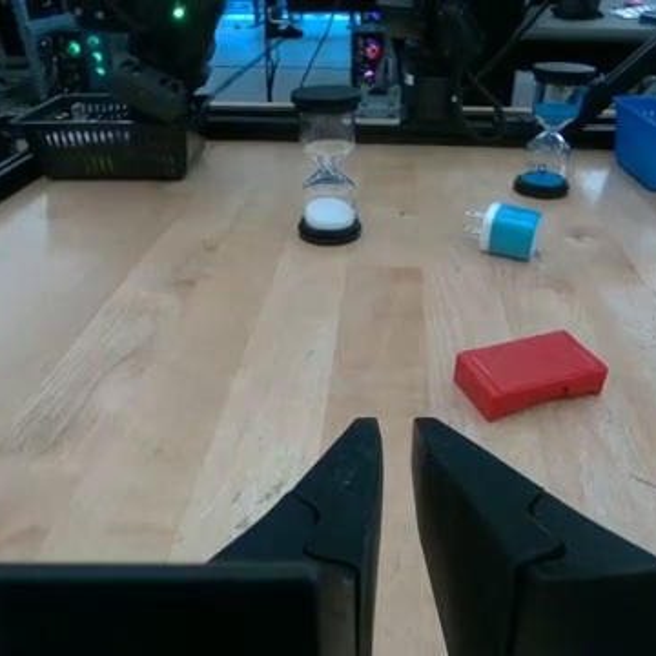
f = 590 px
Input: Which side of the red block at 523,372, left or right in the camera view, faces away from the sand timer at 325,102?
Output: Right
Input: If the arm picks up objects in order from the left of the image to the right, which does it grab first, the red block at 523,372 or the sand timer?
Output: The sand timer
